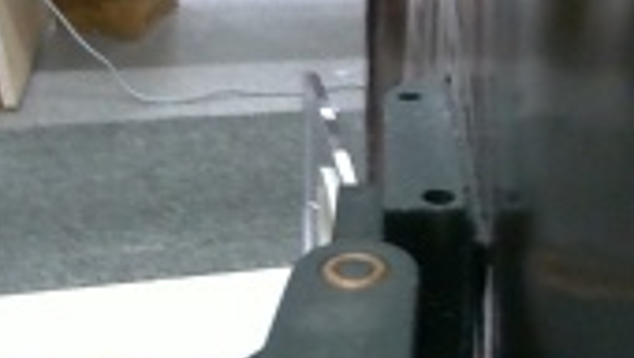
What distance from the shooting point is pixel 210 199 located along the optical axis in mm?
1419

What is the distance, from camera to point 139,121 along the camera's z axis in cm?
160.1

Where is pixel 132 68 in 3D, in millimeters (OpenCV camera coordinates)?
(-384, -235, 1746)

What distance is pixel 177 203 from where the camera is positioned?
1.414 metres

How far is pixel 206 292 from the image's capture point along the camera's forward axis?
1.240 feet

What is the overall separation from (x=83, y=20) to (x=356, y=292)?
1.884 metres

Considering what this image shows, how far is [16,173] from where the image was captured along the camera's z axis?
1.472m

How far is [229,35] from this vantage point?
1.873 meters

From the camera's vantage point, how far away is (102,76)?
1726mm

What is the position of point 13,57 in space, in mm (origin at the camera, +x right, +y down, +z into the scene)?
(-578, -237, 1610)

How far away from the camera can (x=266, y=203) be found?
55.67 inches

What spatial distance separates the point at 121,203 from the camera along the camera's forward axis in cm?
141.4

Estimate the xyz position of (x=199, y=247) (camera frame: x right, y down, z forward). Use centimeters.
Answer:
(-18.1, 10.5, 132.8)
